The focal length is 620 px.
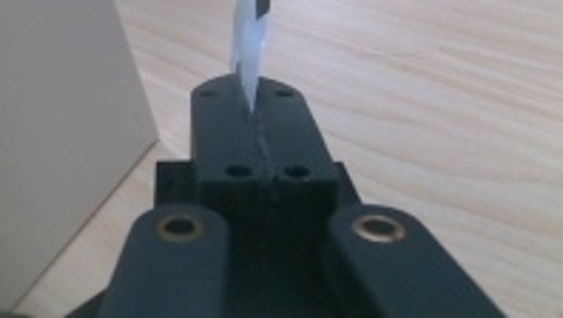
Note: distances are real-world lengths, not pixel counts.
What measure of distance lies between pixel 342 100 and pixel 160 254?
0.739 feet

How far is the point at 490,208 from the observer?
249mm

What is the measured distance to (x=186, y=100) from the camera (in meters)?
0.294

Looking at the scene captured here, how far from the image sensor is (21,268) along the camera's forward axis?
8.95 inches

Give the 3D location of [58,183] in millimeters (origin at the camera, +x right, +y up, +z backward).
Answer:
(-85, -10, -227)

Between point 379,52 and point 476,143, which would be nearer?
point 476,143

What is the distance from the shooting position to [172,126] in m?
0.285

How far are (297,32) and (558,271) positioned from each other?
15.8cm

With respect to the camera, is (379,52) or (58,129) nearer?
(58,129)

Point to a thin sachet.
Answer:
(254, 26)

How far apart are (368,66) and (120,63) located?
121 mm

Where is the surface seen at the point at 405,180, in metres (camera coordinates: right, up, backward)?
(0.048, -0.008, -0.259)

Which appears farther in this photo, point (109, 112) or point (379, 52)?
point (379, 52)

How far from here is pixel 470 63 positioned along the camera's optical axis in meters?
0.294

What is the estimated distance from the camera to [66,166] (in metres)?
0.228

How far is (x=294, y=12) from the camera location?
0.326 m

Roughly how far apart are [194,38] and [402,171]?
5.11 inches

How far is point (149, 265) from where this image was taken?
0.066 m
